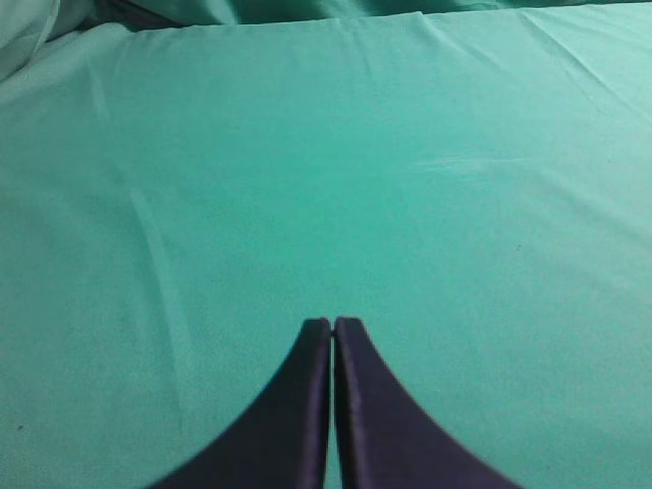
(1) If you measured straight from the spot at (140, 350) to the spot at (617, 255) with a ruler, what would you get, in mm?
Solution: 290 millimetres
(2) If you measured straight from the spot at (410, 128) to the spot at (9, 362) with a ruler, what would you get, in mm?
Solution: 325 millimetres
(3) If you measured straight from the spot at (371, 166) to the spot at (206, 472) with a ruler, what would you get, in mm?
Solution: 338 millimetres
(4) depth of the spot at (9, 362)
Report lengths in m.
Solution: 0.276 metres
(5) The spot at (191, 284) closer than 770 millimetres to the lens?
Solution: Yes
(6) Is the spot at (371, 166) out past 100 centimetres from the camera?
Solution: No
